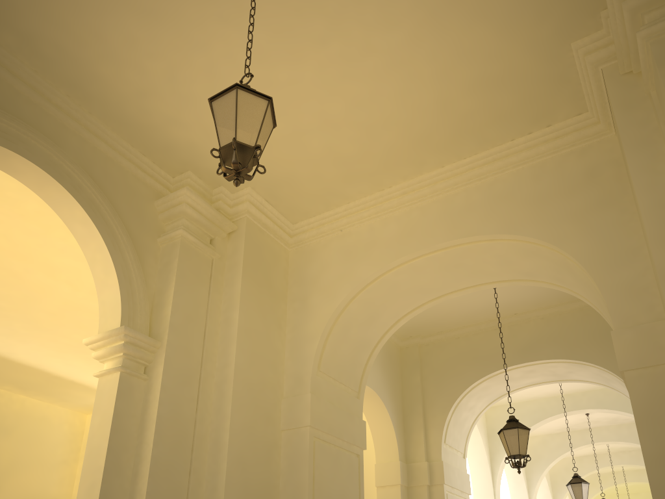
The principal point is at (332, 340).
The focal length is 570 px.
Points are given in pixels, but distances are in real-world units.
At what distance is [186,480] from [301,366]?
7.03 ft

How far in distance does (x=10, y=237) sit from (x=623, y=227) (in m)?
8.54

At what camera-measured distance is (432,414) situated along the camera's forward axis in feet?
36.9

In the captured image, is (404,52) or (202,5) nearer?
(202,5)

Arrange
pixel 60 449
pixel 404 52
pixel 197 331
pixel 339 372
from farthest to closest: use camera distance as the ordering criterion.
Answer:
pixel 60 449 > pixel 339 372 > pixel 197 331 > pixel 404 52

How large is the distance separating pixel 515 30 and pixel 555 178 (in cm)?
173

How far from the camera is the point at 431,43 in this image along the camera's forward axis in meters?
5.63

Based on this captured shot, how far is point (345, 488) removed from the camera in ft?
24.8

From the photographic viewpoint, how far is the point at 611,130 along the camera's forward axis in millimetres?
6312

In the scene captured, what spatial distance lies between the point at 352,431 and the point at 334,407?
53 centimetres

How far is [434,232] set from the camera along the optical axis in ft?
23.6

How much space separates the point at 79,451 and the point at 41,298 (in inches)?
301

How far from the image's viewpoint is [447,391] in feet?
36.9

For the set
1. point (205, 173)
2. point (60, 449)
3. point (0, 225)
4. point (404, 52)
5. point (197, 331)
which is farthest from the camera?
point (60, 449)

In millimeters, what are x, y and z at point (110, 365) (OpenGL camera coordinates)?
(-2439, -277, -6255)

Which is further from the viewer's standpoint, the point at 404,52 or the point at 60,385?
the point at 60,385

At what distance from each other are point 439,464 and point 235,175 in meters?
8.25

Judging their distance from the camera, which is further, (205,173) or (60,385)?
(60,385)

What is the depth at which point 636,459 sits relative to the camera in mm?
20524

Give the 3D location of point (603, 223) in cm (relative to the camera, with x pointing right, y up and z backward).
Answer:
(288, 124, -604)

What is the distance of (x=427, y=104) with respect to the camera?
632 centimetres

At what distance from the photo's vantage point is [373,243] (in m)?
7.66

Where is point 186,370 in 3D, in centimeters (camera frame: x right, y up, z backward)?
(-169, -35, -658)
